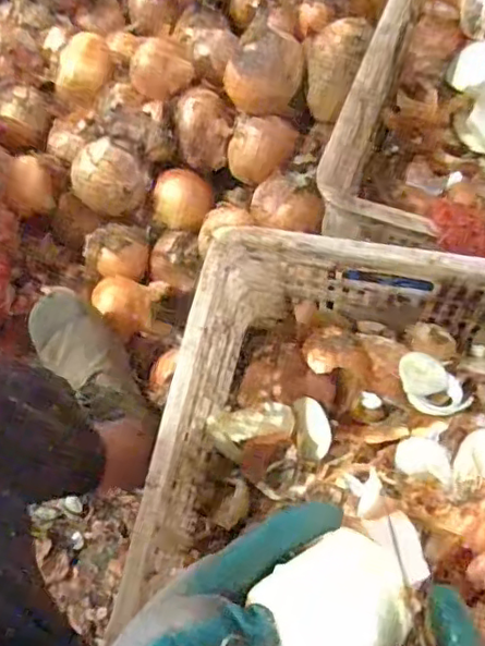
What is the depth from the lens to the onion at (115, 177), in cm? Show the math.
Opposite edges: (74, 156), (143, 203)
Actual span parallel to the image plane: about 11.2 cm
Apparent span = sqrt((143 - 74)^2 + (203 - 156)^2) = 83 px
Focal length: about 640 px
Depth = focal length * actual span / apparent span = 640 * 11.2 / 83 = 86.4 cm
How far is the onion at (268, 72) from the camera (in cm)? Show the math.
Opposite edges: (268, 28), (268, 115)
Actual span parallel to the image plane: about 11.1 cm
Apparent span = 115 - 28 = 87 px
Depth = focal length * actual span / apparent span = 640 * 11.1 / 87 = 81.7 cm
